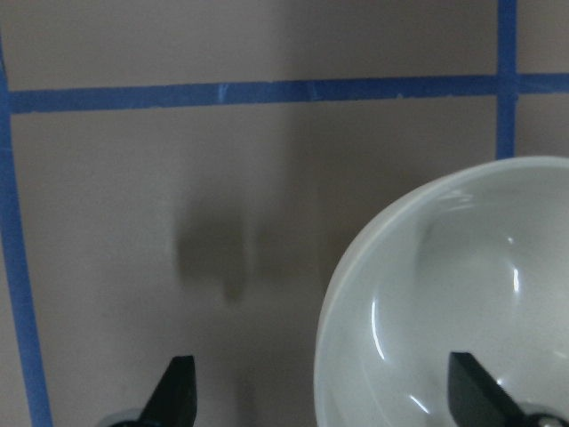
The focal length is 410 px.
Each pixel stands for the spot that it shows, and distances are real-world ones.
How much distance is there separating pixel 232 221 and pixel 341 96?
0.254ft

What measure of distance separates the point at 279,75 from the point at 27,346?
0.173 m

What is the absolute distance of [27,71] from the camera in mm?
176

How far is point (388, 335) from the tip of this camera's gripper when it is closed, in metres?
0.053

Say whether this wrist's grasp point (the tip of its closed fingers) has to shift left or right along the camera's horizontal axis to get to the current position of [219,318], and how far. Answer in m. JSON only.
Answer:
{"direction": "left", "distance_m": 0.045}

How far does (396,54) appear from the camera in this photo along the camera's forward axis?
0.628 feet

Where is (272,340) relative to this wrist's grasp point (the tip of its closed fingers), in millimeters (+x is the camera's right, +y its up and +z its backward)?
(-20, -5, -44)

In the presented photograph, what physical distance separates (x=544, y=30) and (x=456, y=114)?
58 millimetres

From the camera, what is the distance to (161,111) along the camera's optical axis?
185mm

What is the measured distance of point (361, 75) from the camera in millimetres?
191

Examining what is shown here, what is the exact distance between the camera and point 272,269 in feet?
0.654

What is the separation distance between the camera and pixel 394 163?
0.649ft

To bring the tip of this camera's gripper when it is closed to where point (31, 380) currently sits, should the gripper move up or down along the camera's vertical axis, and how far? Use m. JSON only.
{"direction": "down", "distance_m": 0.021}

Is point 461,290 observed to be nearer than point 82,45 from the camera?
No

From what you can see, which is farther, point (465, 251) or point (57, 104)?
point (465, 251)

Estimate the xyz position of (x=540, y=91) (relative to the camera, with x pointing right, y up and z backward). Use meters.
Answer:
(0.124, 0.061, -0.202)

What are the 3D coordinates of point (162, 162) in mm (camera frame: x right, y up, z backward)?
(-57, 24, -188)

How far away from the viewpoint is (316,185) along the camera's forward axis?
0.195m

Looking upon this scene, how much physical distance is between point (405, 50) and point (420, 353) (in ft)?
0.476

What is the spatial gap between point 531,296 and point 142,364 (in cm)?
19.5

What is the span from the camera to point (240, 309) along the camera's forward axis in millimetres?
201

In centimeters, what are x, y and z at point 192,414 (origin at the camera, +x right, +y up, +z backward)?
(-3.3, -6.9, -14.3)

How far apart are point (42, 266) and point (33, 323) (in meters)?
0.028

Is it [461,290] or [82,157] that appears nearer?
[82,157]

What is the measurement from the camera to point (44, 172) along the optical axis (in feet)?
0.602
